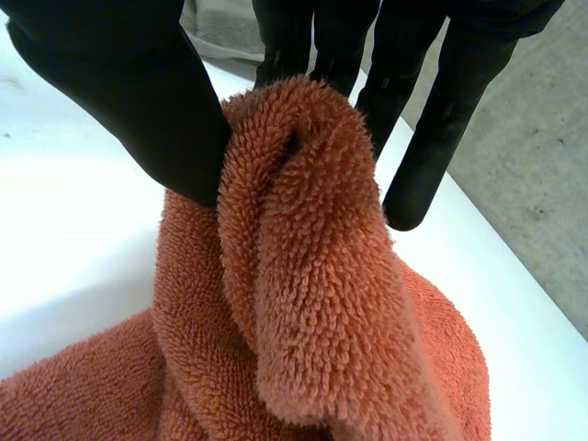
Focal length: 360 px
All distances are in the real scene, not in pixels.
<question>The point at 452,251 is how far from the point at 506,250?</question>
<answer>Roughly 0.204 m</answer>
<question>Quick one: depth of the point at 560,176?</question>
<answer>Roughly 0.583 m</answer>
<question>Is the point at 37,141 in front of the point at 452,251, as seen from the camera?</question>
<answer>Yes</answer>
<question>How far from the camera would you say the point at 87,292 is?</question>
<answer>Roughly 0.211 m</answer>
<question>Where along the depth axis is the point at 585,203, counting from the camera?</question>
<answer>Roughly 0.565 m</answer>
